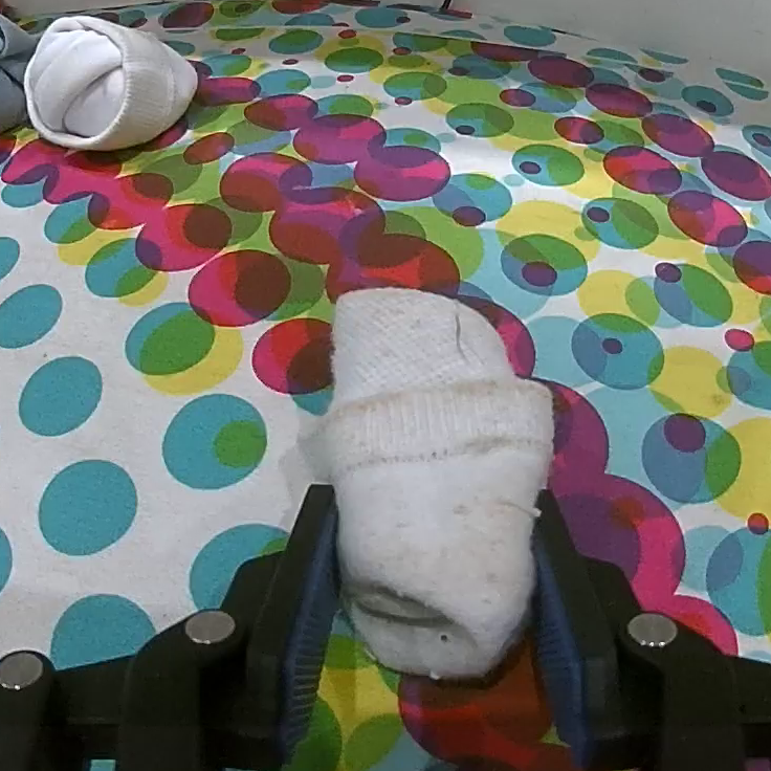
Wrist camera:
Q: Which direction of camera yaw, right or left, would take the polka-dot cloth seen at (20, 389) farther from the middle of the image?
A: right
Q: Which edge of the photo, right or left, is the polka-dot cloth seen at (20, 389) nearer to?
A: left
